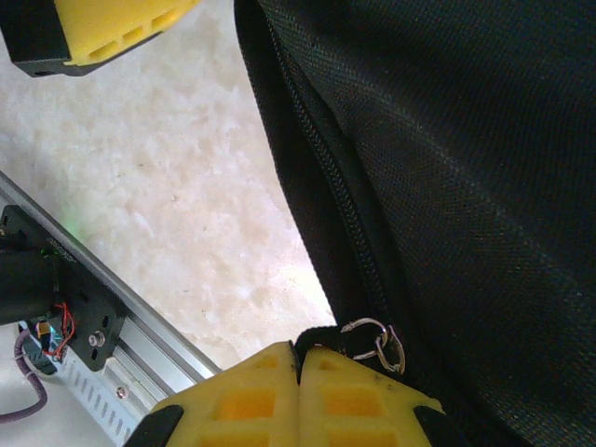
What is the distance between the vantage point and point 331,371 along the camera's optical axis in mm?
77

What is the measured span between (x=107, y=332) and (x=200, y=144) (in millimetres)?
179

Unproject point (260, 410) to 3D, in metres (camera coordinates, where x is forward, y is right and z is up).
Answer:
(0.068, -0.007, -0.034)

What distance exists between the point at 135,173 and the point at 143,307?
109 mm

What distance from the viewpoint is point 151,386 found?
11.64 inches

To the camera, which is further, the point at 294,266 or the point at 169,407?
the point at 294,266

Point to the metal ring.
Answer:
(372,340)

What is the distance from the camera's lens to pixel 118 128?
0.302 m

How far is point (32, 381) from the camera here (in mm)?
361

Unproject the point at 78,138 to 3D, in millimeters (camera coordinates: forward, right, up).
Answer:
(328, -198, 81)

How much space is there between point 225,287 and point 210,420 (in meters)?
0.198

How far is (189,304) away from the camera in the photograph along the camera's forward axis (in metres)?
0.272

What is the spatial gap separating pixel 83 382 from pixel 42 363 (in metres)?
0.063

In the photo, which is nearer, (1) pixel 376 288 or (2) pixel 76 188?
(1) pixel 376 288

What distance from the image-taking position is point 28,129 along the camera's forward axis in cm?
36.6

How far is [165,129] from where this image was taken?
0.277 meters

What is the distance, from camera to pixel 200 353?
268 millimetres

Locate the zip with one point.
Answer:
(349, 215)

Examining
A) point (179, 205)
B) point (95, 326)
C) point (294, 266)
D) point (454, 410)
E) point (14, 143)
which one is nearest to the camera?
point (454, 410)
